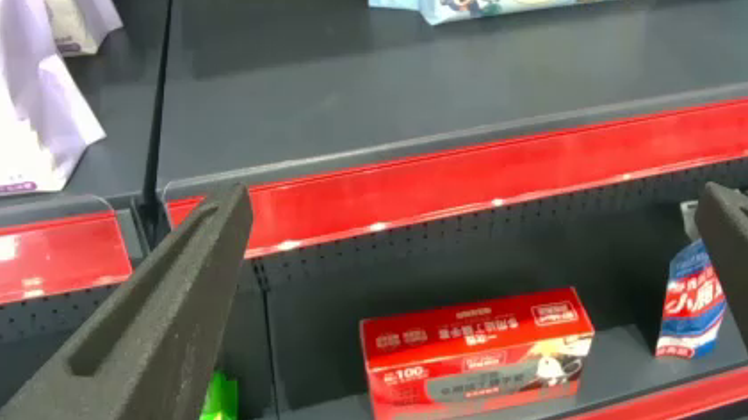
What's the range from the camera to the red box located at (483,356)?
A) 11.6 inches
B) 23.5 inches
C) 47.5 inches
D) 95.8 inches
B
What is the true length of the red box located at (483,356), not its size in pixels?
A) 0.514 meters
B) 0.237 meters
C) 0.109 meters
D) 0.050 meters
B
